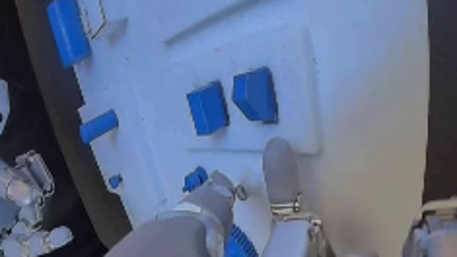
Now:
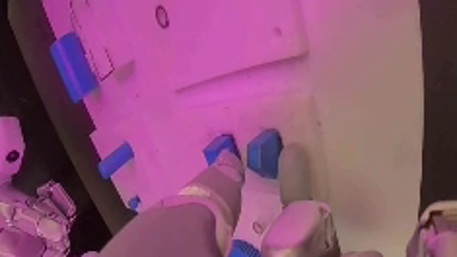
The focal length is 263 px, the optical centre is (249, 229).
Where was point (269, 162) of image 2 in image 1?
[257, 105]
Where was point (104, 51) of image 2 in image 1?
[97, 3]
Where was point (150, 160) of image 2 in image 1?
[135, 130]
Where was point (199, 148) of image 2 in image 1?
[185, 103]
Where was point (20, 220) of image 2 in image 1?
out of view
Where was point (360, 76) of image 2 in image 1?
[361, 1]
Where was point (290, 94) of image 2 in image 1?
[284, 26]
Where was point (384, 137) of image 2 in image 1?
[387, 69]
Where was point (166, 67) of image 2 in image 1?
[158, 15]
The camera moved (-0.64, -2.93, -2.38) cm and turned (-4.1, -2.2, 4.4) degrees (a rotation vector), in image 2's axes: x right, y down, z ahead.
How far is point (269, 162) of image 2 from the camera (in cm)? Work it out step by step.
Same point in image 1: (257, 105)
Lens distortion: too large to triangulate
Estimated depth ≈ 13.7 cm
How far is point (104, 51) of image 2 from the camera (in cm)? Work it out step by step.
Same point in image 1: (97, 3)
Lens distortion: too large to triangulate
Estimated depth ≈ 17.8 cm
